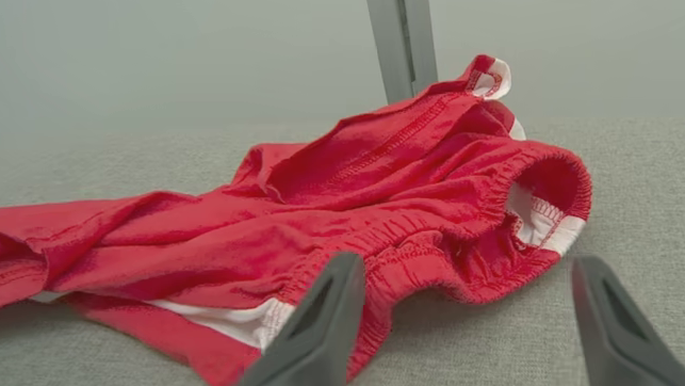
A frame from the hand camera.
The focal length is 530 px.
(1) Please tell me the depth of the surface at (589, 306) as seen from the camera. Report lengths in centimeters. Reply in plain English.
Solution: The surface at (589, 306) has a depth from the camera of 8.6cm.
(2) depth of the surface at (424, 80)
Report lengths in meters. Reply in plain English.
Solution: The surface at (424, 80) appears at a camera distance of 0.718m.
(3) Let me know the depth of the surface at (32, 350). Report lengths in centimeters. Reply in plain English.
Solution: The surface at (32, 350) sits 27.4cm from the camera.
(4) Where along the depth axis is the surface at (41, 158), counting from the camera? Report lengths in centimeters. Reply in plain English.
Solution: Measured from the camera, the surface at (41, 158) is 50.2cm away.
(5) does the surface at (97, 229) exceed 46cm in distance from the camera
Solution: no
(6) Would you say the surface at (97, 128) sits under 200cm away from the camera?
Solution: yes
